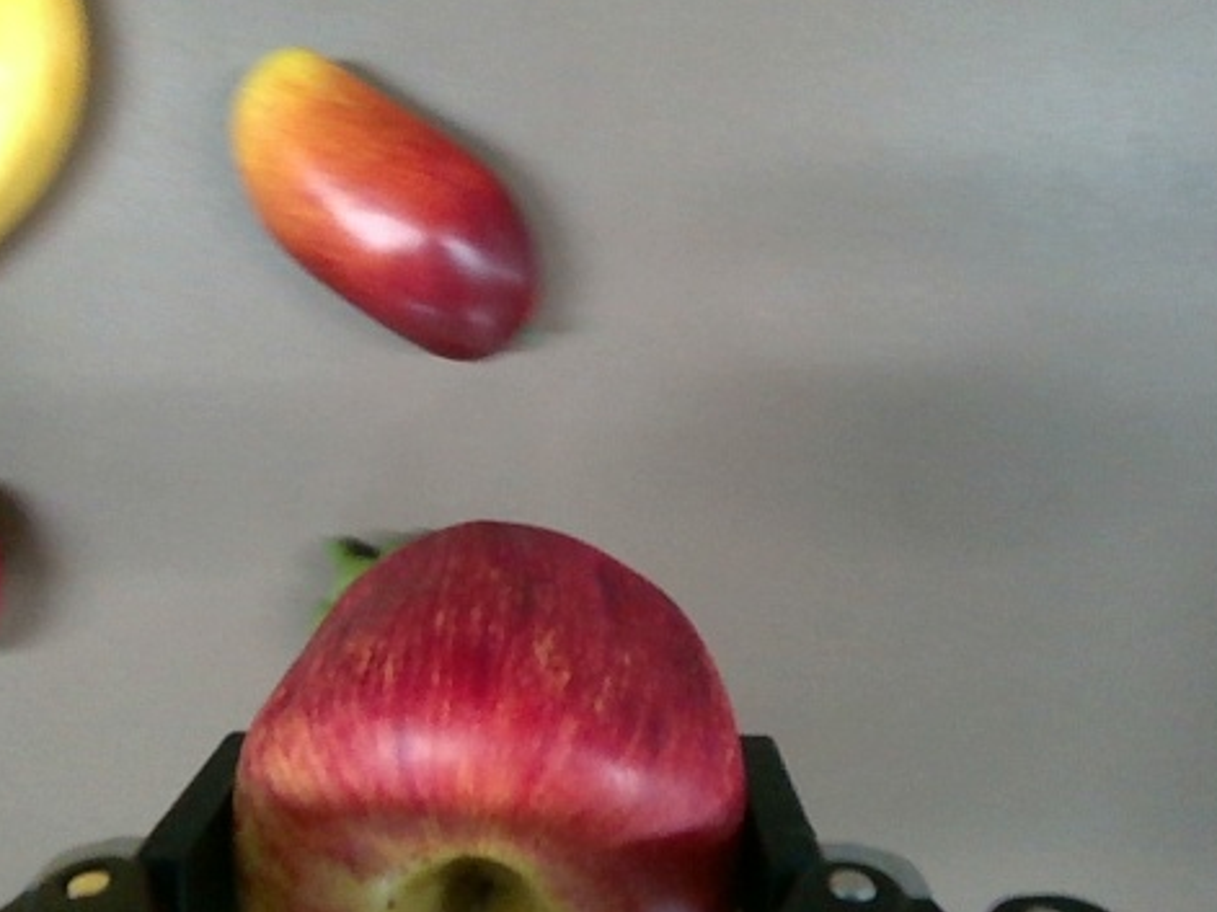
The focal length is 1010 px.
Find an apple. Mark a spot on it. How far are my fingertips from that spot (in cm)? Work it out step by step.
Where the fingertips would meet: pixel (498, 808), depth ≈ 16.4 cm
Apple: pixel (487, 794), depth ≈ 11.7 cm
Forward = object depth - fingertip depth = 11.7 - 16.4 = -4.7 cm
Right of the fingertips ≈ 0.2 cm
Down from the fingertips ≈ -2.0 cm
Straight-line distance = √(forward² + right² + down²) = √((-4.7)² + 0.2² + (-2.0)²) = 5.1 cm
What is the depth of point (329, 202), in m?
0.313
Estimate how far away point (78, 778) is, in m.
0.425
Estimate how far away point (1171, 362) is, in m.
0.375
